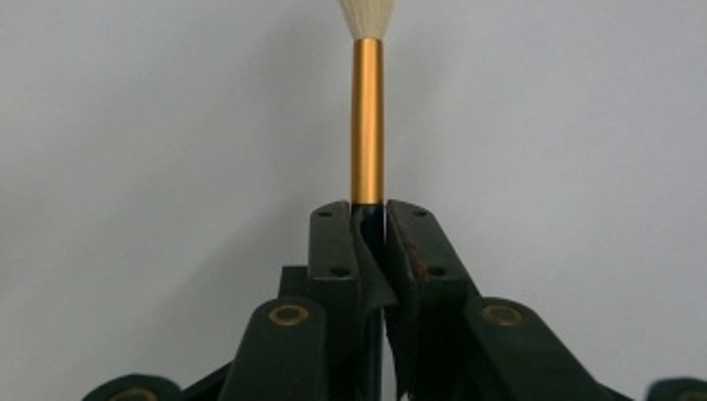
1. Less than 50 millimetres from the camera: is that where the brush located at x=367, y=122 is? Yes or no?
No.
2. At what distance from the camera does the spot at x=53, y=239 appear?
121 millimetres.
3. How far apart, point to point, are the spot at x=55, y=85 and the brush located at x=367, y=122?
95 millimetres.
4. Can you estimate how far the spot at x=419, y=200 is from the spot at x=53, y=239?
101 millimetres.
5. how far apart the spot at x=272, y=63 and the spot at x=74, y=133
58 millimetres.
